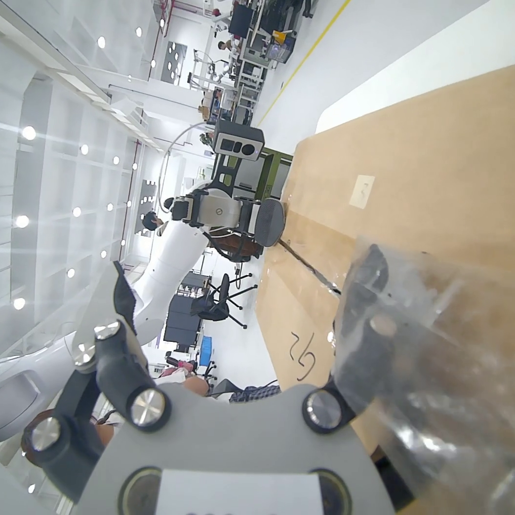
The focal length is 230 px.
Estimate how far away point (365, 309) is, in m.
0.08
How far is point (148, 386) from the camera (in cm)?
6.6
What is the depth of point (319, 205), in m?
0.21
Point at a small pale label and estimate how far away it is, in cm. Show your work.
Location: (363, 185)
Edge pixels: (356, 206), (367, 175)
Span in pixels = sqrt((367 - 356)^2 + (206 - 175)^2) = 33 px
Real span: about 2.1 cm
Depth = focal length * real span / span in pixels = 230 * 2.1 / 33 = 14.6 cm
